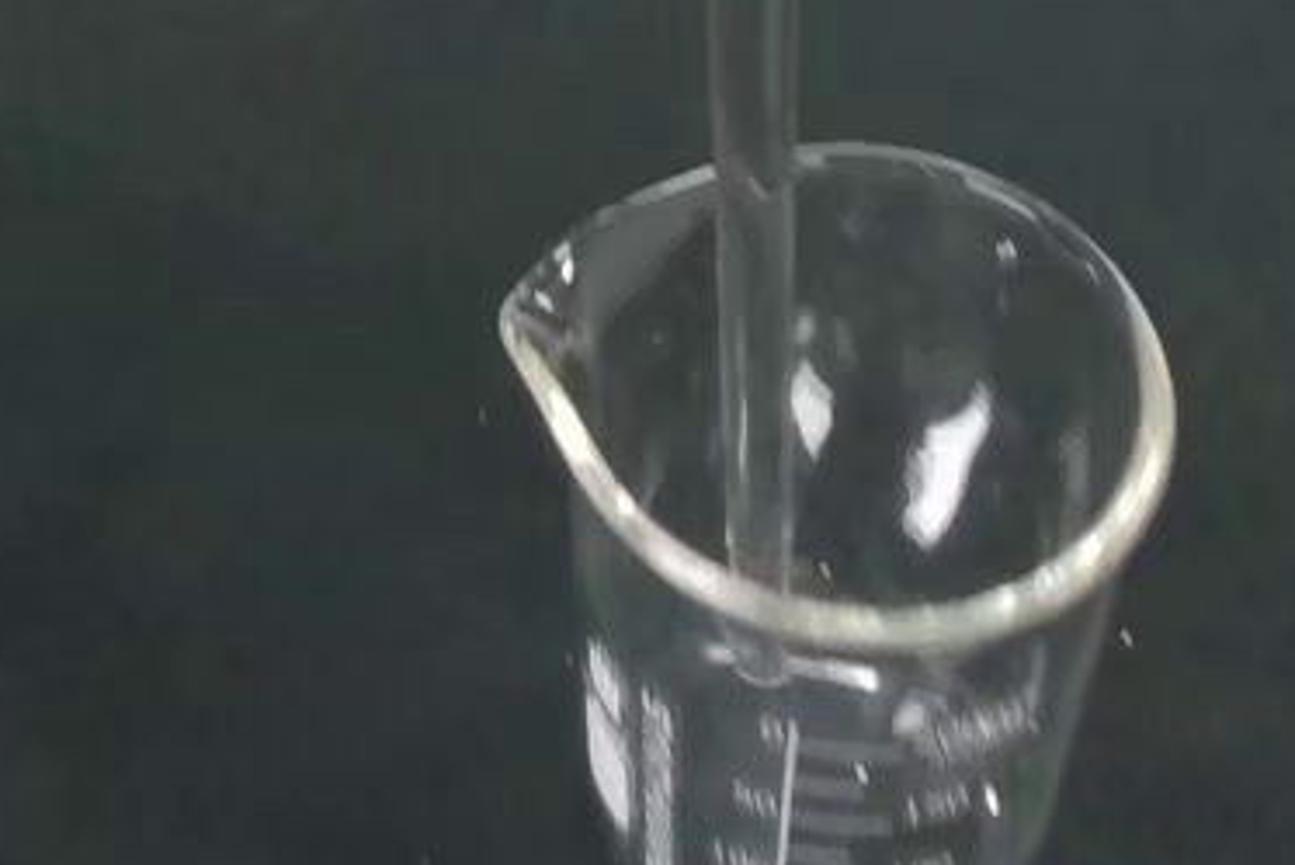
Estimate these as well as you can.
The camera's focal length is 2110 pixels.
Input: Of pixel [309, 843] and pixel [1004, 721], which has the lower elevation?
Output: pixel [309, 843]
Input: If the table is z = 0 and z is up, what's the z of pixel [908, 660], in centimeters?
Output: 8.6
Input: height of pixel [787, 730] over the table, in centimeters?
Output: 7.1
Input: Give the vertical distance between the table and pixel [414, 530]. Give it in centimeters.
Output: 0.0
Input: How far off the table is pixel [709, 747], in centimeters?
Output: 6.0
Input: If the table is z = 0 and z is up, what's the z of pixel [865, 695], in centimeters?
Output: 7.9
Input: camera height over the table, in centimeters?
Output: 28.4
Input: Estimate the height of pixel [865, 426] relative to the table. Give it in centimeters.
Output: 5.9
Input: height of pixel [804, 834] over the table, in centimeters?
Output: 4.9
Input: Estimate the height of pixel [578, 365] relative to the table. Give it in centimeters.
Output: 8.5
